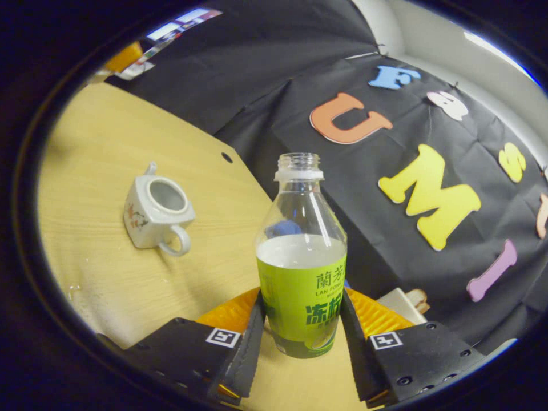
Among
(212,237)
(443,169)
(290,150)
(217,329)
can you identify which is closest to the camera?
(217,329)

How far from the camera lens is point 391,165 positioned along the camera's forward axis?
56.9 centimetres

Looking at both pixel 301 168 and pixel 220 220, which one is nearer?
pixel 301 168

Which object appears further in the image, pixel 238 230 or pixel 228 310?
pixel 238 230

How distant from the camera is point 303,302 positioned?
93 mm

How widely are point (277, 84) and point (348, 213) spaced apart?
988 millimetres

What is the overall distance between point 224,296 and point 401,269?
1.761 feet

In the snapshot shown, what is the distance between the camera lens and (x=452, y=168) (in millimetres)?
447

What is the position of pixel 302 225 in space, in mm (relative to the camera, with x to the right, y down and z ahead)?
(16, 13, 102)

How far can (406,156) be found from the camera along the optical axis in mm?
551

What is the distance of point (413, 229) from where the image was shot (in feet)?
1.544

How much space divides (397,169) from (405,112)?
0.399 m

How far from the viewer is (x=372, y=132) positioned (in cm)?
64.0

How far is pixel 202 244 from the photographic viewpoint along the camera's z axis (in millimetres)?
276

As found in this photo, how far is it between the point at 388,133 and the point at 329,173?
34.1 cm

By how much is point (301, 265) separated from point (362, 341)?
0.189 feet

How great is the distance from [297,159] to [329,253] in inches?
2.60

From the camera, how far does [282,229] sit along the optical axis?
0.104 metres

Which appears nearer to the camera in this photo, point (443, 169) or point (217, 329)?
point (217, 329)

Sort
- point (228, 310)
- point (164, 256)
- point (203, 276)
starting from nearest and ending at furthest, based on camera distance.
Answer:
point (228, 310), point (164, 256), point (203, 276)

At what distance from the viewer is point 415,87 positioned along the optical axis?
24.02 inches

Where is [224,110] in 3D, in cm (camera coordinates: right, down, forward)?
(-32.0, -62.6, 91.8)

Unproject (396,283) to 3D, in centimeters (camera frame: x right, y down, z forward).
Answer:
(38.4, 29.2, 44.3)
